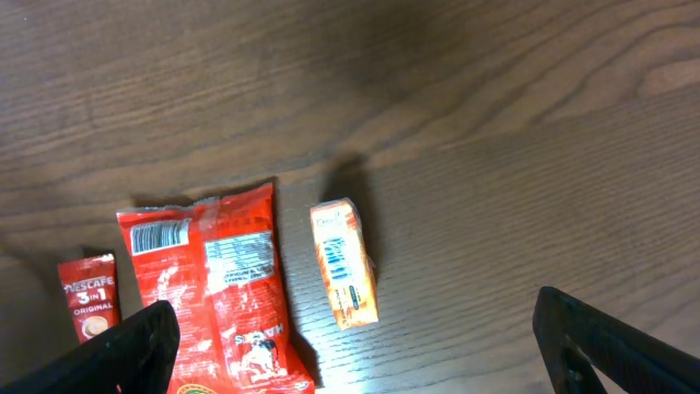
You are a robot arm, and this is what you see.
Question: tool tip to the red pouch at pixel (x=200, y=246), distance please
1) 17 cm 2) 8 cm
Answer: 1)

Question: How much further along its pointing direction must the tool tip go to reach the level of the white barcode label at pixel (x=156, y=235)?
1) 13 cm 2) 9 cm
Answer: 1)

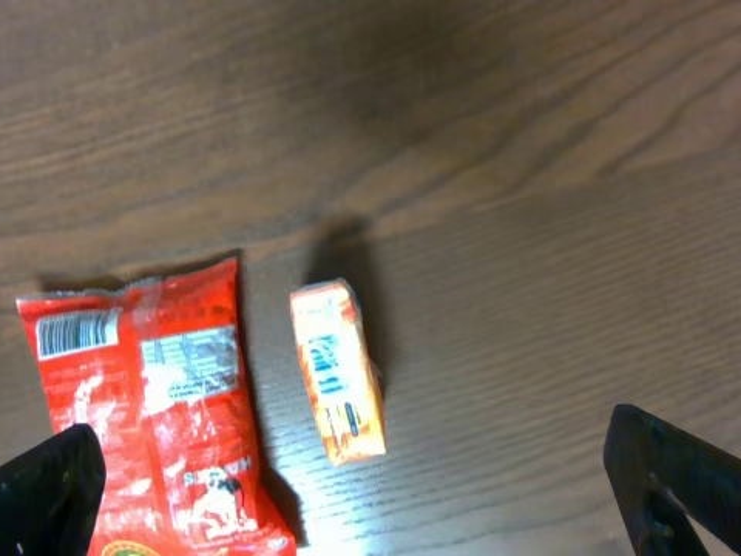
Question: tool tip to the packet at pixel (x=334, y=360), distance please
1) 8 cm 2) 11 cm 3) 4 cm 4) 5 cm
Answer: 2)

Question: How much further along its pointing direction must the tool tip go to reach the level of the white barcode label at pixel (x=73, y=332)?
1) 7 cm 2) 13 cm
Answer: 2)

